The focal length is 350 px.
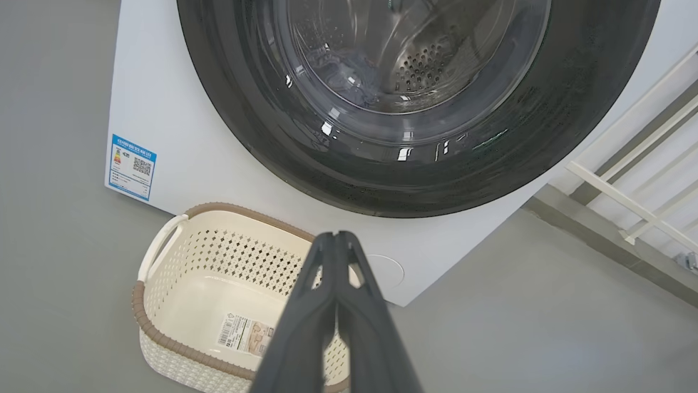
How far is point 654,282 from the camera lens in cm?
148.8

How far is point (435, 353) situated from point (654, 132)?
123.2cm

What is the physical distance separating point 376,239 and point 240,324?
23.7 centimetres

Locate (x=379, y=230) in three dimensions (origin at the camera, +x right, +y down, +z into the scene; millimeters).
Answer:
(47, 52, 539)

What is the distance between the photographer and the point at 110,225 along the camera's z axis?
51.6 centimetres

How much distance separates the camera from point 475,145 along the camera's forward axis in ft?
1.34

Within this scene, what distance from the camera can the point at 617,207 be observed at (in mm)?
1519

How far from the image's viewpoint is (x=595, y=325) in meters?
1.01

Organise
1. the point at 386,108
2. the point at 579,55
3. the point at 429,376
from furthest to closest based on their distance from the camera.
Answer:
the point at 429,376
the point at 386,108
the point at 579,55

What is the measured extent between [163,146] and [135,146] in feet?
0.14

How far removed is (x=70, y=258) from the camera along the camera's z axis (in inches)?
18.00

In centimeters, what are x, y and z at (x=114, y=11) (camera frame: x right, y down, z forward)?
(-63.1, -49.8, 88.1)

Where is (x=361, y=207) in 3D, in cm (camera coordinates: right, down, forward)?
(1.6, 1.5, 45.4)

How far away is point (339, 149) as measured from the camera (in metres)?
0.43

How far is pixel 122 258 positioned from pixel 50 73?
1.538 feet

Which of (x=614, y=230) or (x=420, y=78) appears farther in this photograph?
(x=614, y=230)

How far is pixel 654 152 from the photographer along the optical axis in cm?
130.5

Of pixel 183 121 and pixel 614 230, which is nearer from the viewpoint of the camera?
pixel 183 121

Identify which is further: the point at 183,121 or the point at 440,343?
the point at 440,343

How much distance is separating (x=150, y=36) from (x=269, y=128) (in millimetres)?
167

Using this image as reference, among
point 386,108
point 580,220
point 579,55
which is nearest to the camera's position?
point 579,55

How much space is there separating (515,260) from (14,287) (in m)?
1.11

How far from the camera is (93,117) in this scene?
0.63 metres
